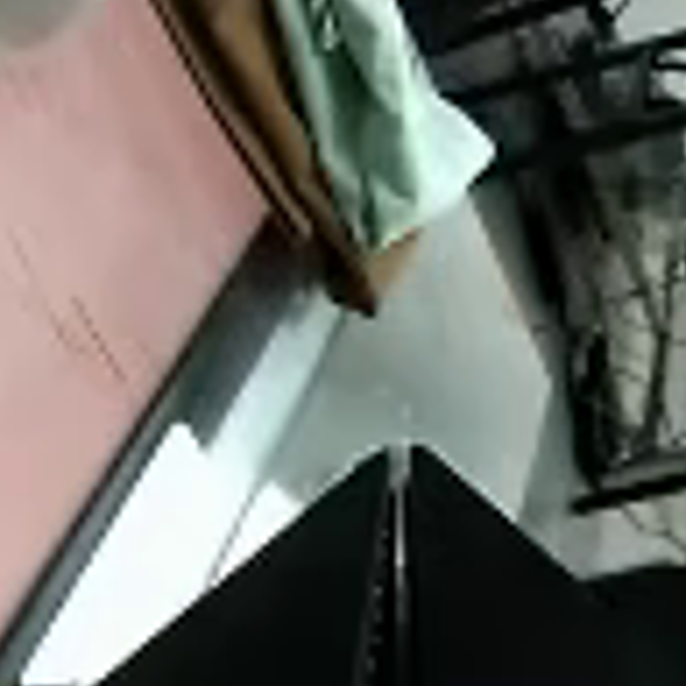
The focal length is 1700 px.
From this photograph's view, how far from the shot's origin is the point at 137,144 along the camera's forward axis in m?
0.788

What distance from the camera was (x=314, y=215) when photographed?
89.0cm

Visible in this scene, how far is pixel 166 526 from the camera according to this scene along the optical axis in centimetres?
74.1

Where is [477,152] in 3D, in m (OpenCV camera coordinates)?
(0.079, -0.113, 0.998)

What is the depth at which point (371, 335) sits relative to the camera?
0.988 m

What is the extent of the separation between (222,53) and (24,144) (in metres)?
0.174

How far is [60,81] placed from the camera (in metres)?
0.738

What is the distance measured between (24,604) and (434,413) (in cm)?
44.6

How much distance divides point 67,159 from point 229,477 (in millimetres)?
171

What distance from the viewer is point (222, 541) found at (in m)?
0.780

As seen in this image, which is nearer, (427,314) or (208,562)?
(208,562)

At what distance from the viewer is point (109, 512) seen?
70.9cm

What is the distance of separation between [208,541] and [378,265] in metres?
0.216

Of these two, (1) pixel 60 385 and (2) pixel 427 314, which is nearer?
(1) pixel 60 385

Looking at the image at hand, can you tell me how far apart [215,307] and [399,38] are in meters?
0.179

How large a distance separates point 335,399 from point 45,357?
26.4 centimetres

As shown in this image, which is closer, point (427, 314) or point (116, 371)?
point (116, 371)

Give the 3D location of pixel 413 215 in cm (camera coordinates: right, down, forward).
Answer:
(3.8, -6.8, 90.0)

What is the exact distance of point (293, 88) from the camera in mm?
883

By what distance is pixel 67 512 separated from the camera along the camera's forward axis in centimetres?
68.1

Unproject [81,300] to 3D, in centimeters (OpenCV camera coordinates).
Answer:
(-11.0, -1.8, 71.9)
